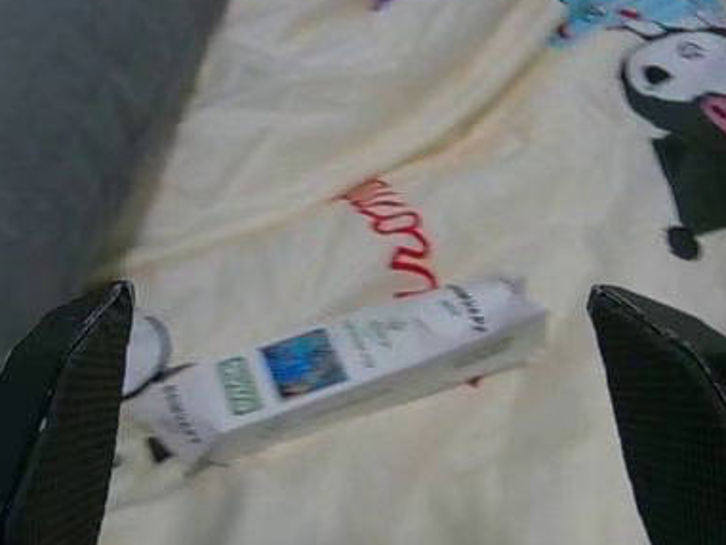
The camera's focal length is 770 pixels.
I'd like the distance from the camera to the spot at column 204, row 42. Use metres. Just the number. 0.395
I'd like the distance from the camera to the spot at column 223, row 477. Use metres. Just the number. 0.274
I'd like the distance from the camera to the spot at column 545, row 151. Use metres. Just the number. 0.401
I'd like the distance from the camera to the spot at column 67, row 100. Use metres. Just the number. 0.267
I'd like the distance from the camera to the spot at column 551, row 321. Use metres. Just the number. 0.330
